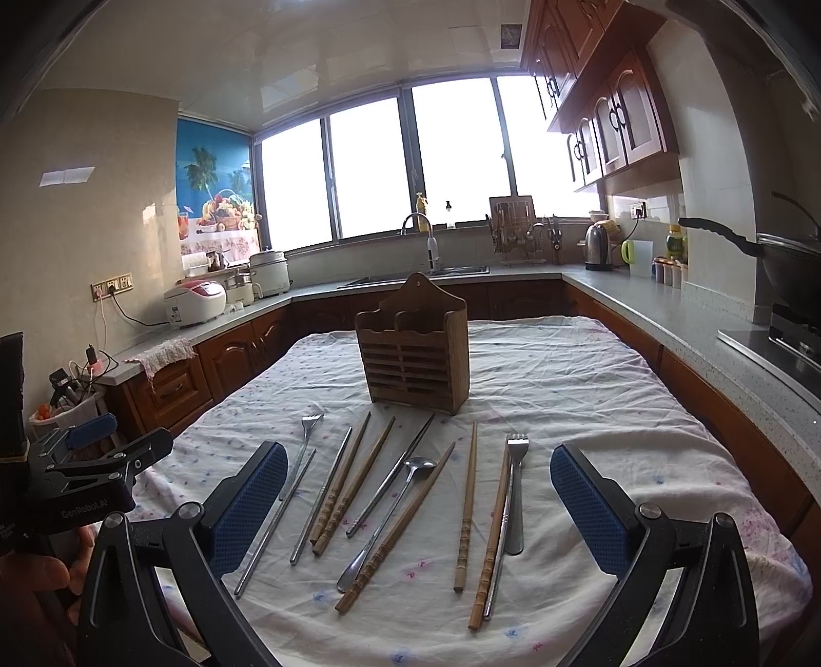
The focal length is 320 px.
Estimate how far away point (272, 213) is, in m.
2.277
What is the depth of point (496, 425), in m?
0.386
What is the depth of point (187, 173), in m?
1.433
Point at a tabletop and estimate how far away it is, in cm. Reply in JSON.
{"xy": [590, 390], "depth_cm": 41.9}
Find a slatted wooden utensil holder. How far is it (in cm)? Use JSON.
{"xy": [413, 354], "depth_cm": 42.4}
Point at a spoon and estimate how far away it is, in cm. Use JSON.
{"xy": [418, 464], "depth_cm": 32.6}
